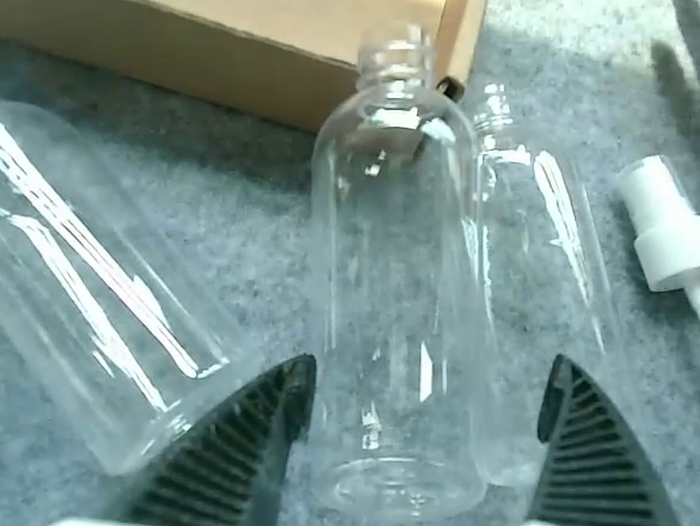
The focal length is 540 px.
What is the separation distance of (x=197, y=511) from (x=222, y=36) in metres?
0.128

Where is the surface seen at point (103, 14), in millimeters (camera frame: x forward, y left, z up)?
(160, 72, 72)

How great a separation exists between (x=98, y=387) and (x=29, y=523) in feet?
0.112

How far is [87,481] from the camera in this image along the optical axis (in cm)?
13.2

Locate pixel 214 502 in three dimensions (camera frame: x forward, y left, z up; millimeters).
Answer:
(85, 21, -38)

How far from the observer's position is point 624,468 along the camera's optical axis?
8.7 cm

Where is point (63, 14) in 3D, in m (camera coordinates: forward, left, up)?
(0.163, 0.085, 0.074)

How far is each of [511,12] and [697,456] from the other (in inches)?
6.39

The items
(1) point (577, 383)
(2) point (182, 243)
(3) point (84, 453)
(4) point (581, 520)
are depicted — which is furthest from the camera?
(2) point (182, 243)

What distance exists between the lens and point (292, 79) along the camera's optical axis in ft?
0.538

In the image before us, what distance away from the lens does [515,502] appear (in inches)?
5.56

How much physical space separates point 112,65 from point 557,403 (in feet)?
0.535

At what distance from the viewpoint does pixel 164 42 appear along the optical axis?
0.539 feet

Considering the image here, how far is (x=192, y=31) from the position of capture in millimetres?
159

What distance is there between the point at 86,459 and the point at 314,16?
147 millimetres

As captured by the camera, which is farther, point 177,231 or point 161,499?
point 177,231

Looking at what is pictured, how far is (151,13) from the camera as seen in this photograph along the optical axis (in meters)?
0.157

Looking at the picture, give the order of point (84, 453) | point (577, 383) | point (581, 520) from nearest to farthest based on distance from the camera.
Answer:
1. point (581, 520)
2. point (577, 383)
3. point (84, 453)

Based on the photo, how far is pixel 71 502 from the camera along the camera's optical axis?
0.434ft

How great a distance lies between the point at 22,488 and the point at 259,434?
0.071m

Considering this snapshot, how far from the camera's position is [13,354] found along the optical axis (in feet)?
0.468

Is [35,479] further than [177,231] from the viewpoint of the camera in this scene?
No

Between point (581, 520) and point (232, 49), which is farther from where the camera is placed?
point (232, 49)
